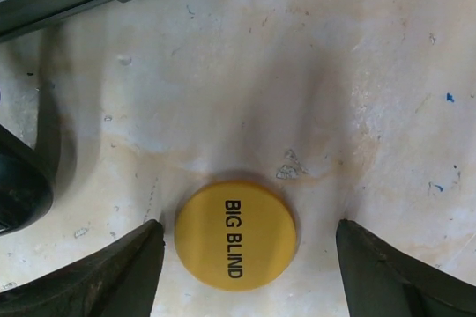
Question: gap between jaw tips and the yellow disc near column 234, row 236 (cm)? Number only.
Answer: 0.7

